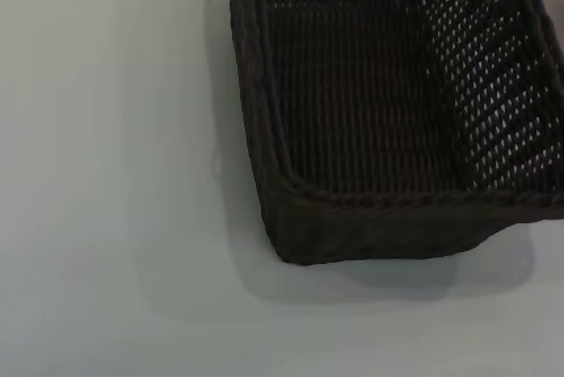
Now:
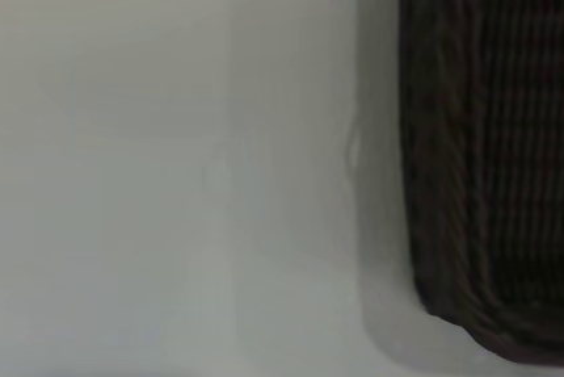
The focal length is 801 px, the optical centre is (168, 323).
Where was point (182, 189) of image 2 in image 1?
[89, 194]
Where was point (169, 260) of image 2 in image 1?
[81, 240]
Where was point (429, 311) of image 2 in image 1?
[283, 259]
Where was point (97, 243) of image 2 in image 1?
[24, 232]
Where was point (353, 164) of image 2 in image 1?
[216, 171]
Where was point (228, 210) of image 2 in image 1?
[125, 205]
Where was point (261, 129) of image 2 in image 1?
[146, 153]
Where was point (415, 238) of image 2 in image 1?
[262, 200]
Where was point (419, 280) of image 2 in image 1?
[269, 231]
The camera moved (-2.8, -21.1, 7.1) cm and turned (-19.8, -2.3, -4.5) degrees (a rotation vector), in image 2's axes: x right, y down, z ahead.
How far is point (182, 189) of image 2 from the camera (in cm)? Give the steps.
Match in image 1: (89, 194)
Lens distortion: small
With the camera's turn undone = (89, 194) rotated by (19.8, 2.3, 4.5) degrees = (137, -124)
Shift in y = -124 − 189 = -313 px
Pixels from centre = -124 − 323 = -447 px
Depth = (focal length × move down − pixels from centre × move ahead) / shift = (801 × (-21.1) − (-447) × 7.1) / (-313) = (-16901.1 − (-3173.7)) / (-313) = -13727.4 / (-313) = 43.9 cm
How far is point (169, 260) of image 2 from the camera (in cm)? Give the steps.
Match in image 1: (81, 240)
Lens distortion: small
With the camera's turn undone = (81, 240) rotated by (19.8, 2.3, 4.5) degrees = (125, -68)
Shift in y = -68 − 260 = -328 px
Pixels from centre = -68 − 323 = -391 px
Depth = (focal length × move down − pixels from centre × move ahead) / shift = (801 × (-21.1) − (-391) × 7.1) / (-328) = (-16901.1 − (-2776.1)) / (-328) = -14125 / (-328) = 43.1 cm
